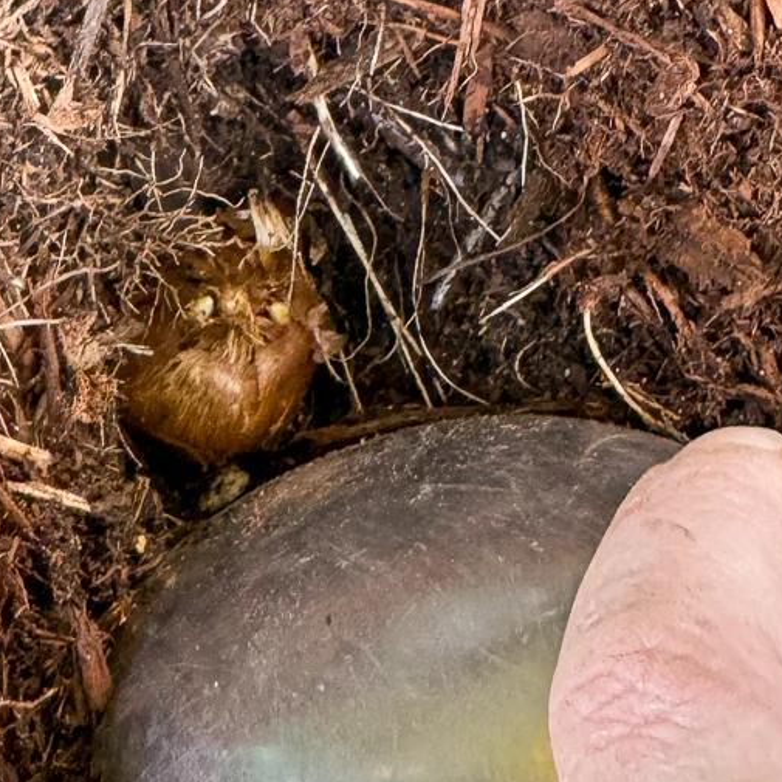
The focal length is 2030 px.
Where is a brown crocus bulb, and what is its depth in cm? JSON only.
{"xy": [229, 344], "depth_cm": 26.6}
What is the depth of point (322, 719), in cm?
21.6
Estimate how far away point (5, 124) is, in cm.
24.7
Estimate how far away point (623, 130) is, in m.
0.259
